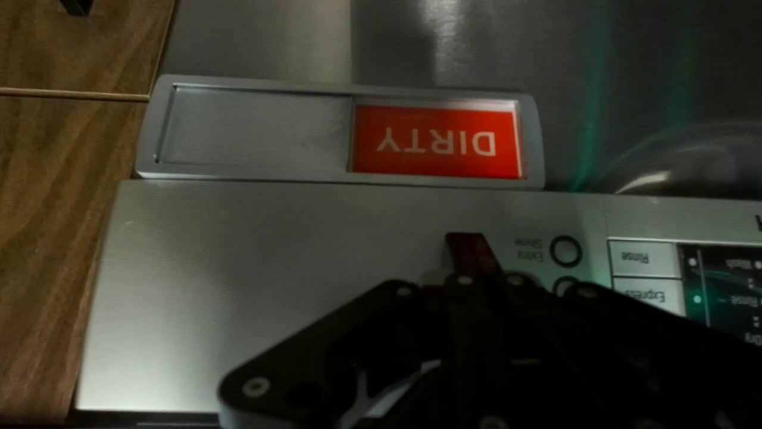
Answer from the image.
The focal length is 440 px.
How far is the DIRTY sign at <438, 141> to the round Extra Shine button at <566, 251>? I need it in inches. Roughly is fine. 3 inches.
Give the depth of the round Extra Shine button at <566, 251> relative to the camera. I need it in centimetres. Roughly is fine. 18 centimetres.
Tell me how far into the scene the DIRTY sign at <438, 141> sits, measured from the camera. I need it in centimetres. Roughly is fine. 20 centimetres.
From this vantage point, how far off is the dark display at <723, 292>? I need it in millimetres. 175 millimetres.
